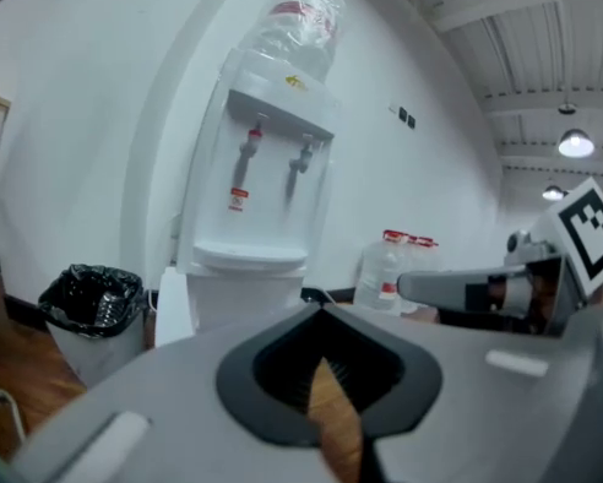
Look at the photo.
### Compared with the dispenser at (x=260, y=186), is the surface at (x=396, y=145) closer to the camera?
no

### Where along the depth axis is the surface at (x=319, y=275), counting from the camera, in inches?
It's 38.8 in away.

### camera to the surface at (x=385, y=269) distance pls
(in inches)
The depth is 36.5 in.

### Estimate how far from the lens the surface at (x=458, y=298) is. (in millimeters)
104 mm or so.

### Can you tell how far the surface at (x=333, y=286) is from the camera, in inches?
Looks like 41.4 in.

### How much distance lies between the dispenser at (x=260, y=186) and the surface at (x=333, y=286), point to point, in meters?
I get 0.835 m.

